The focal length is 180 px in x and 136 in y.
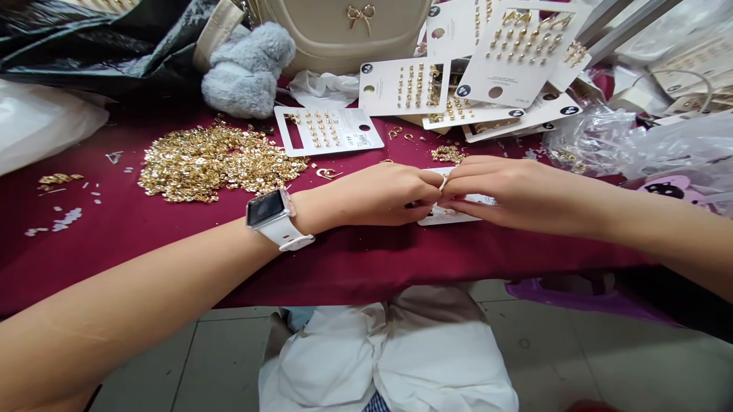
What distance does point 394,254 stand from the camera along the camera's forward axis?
168 millimetres

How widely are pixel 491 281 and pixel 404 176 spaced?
1.12 metres

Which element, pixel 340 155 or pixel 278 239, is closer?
pixel 278 239

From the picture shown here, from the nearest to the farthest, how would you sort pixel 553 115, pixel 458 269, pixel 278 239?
pixel 278 239 → pixel 458 269 → pixel 553 115

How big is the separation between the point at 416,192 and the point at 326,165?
0.12 m

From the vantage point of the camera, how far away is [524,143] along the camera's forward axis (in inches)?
10.33

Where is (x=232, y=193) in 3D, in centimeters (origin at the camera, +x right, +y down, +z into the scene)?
(-13.1, -1.6, 17.0)

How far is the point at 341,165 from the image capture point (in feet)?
0.66

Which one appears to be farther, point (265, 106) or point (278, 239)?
point (265, 106)

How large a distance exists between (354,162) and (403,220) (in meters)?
0.11

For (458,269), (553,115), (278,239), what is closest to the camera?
(278,239)

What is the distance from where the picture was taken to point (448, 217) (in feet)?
0.62

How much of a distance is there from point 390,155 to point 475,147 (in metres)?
0.12

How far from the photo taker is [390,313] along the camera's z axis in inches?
11.39

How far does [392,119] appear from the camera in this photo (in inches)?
9.60

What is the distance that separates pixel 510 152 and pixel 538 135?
78 mm

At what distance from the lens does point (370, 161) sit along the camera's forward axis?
0.21 m

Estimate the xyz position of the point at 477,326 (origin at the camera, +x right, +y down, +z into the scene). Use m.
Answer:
(0.155, 0.235, 0.264)

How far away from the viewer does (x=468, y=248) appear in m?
0.18

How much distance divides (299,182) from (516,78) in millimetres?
272

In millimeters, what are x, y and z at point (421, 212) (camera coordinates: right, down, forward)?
(46, 8, 165)

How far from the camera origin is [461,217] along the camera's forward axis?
0.19 metres

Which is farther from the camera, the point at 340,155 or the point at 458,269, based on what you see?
the point at 340,155
